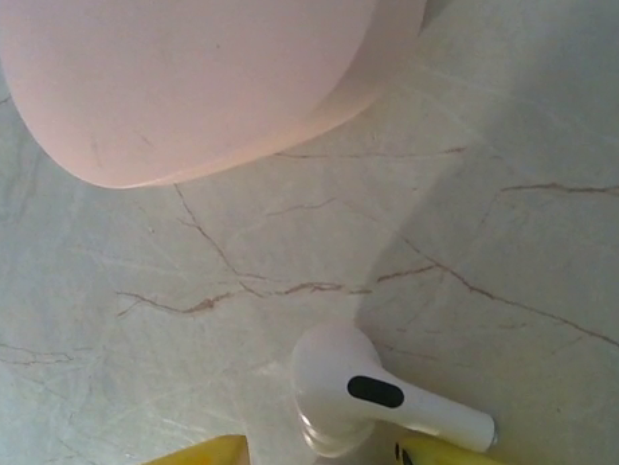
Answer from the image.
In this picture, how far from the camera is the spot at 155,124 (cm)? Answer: 6.7 cm
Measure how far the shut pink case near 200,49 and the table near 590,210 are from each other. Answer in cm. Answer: 5.3 cm
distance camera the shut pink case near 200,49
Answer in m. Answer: 0.061 m
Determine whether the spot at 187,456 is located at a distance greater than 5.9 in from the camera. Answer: no
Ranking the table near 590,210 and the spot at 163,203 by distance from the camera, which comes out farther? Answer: the spot at 163,203
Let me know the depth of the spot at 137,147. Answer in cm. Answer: 6.9 cm
